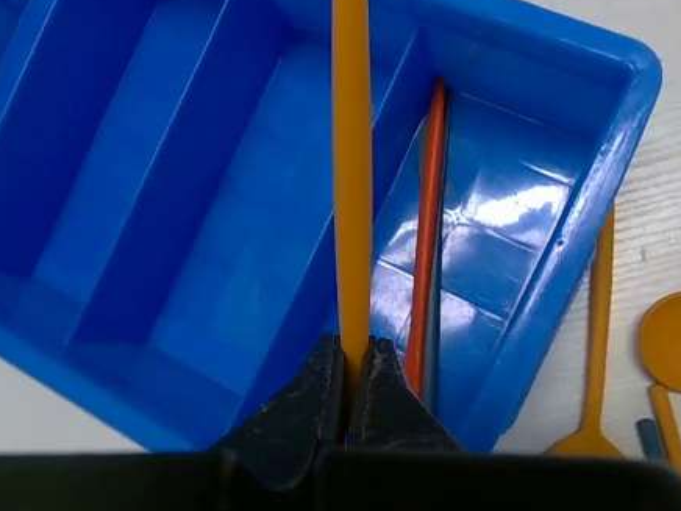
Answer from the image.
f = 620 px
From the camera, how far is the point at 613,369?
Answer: 25.8 cm
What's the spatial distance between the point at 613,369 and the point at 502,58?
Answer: 14.0 cm
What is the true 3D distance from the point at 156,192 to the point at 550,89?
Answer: 17.1 cm
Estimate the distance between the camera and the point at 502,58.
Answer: 23.1 cm
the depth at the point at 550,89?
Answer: 23.7 cm
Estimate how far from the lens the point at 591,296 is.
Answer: 26.3 cm
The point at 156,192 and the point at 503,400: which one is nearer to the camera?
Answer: The point at 503,400
